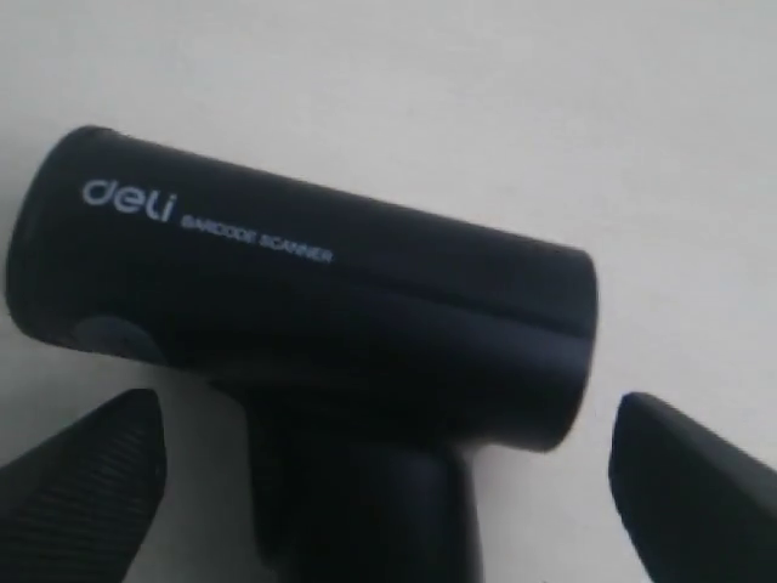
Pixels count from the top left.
Measured at the fingertips, my distance to the scanner at (x=305, y=293) is 4.1 cm.
